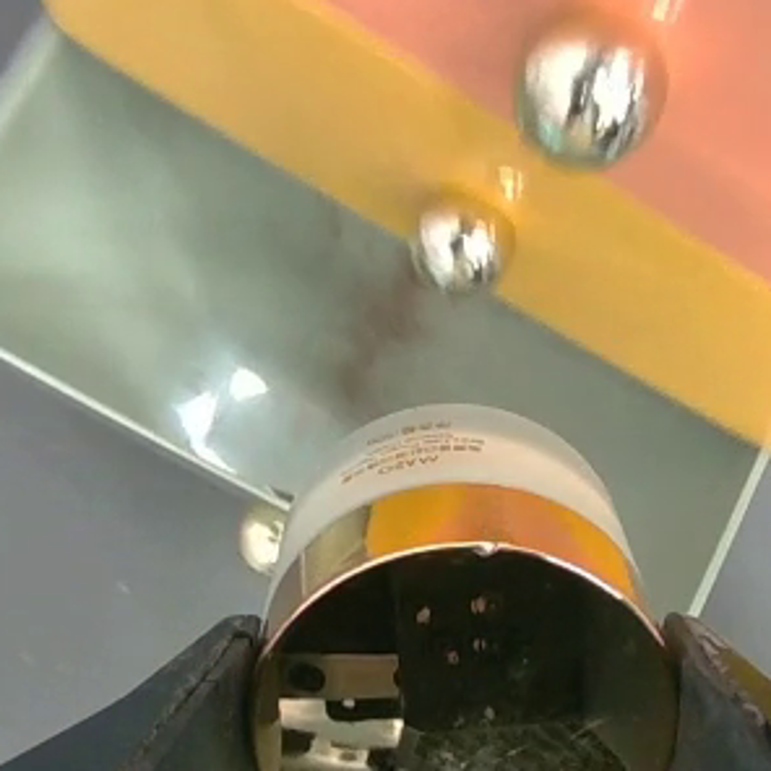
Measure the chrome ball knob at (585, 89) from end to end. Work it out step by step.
Physical size ≈ 2.1 cm
Opposite edges: (519, 89), (662, 89)
Size in the image = 662 − 519 = 143 px
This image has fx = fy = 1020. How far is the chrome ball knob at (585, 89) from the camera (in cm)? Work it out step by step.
Distance = focal length × physical size ÷ size in the image = 1020 × 2.1 ÷ 143 = 15.0 cm
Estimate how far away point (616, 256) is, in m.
0.210
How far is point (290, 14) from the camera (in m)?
0.182
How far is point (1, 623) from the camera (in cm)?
32.5
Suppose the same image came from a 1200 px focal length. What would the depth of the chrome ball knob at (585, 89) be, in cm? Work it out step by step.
Distance = focal length × physical size ÷ size in the image = 1200 × 2.1 ÷ 143 = 17.6 cm
